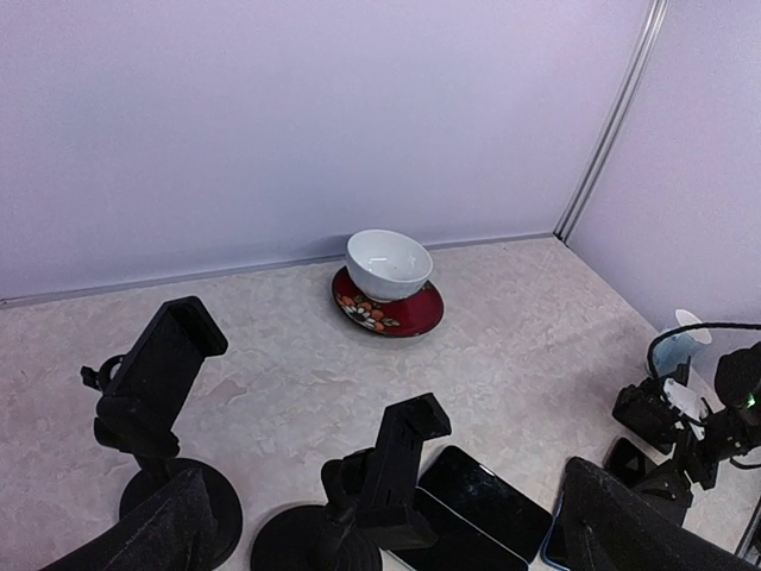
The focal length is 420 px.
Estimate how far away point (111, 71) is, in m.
0.349
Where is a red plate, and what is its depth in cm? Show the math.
Position in the image: (413, 315)
Edges: (333, 295), (442, 315)
Size in the image = sqrt((442 - 333)**2 + (315 - 295)**2) = 111 px
Real size ~ 15.2 cm
Distance = focal length * real size / size in the image = 420 * 15.2 / 111 = 57.5 cm
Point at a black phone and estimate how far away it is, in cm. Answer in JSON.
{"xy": [464, 484], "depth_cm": 38.9}
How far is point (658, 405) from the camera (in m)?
0.378
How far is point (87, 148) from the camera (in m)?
0.386
